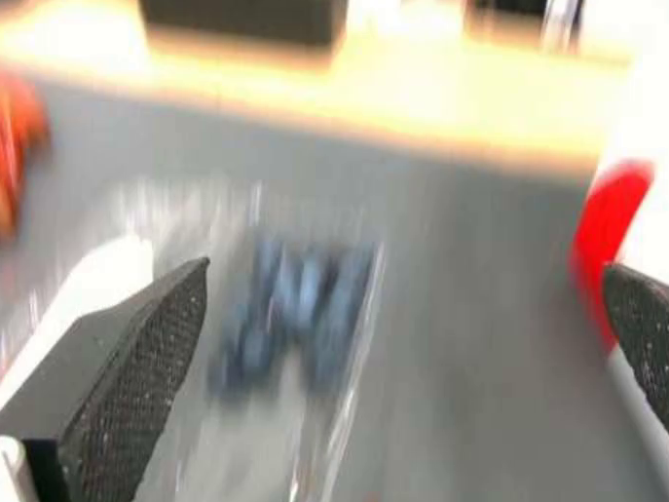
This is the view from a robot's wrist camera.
what is distance between the blueberries at (304, 313) and the spot at pixel (156, 250)
I need it in centimeters. Format: JSON
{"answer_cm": 13.2}
Please tell me whether the blueberries at (304, 313) or the spot at pixel (440, 482) is farther from the camera. Format: JSON
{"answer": "blueberries at (304, 313)"}
is the spot at pixel (156, 250) more distant from the lens than the spot at pixel (361, 350)
Format: JSON
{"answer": true}
